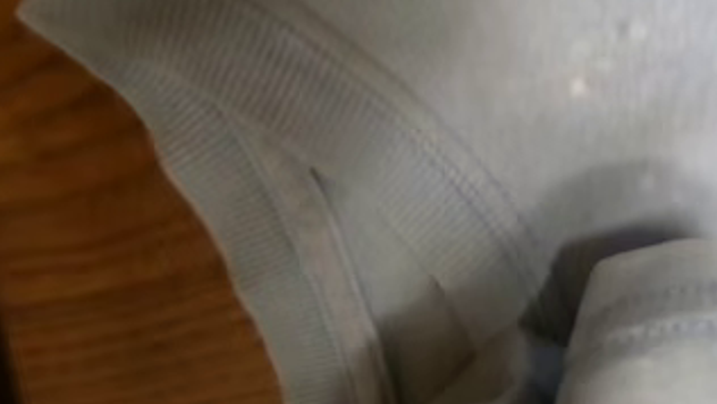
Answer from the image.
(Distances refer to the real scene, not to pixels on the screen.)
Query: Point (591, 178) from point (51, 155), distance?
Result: 101 millimeters
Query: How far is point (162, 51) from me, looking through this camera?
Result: 136 millimeters
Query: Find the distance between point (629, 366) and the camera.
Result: 126 millimeters
